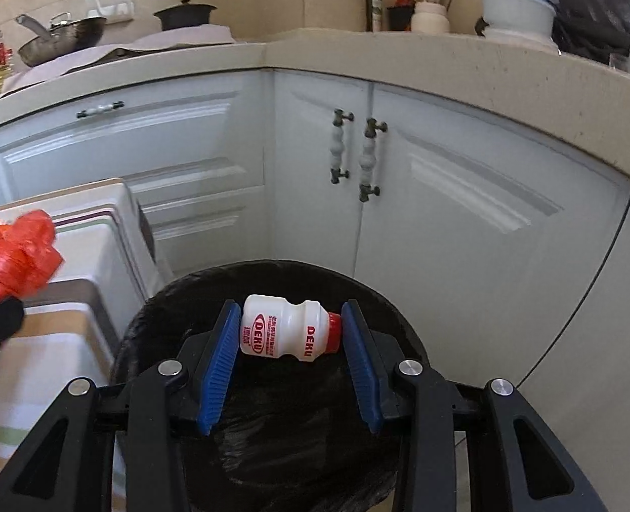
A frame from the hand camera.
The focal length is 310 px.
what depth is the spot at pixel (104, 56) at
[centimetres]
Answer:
48.0
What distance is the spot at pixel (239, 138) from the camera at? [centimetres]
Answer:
72.1
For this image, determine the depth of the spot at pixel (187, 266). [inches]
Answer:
34.2
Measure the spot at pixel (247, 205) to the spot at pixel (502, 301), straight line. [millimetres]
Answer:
707
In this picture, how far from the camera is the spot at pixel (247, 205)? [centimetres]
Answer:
84.3
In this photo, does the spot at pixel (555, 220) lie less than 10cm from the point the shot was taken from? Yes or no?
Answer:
no
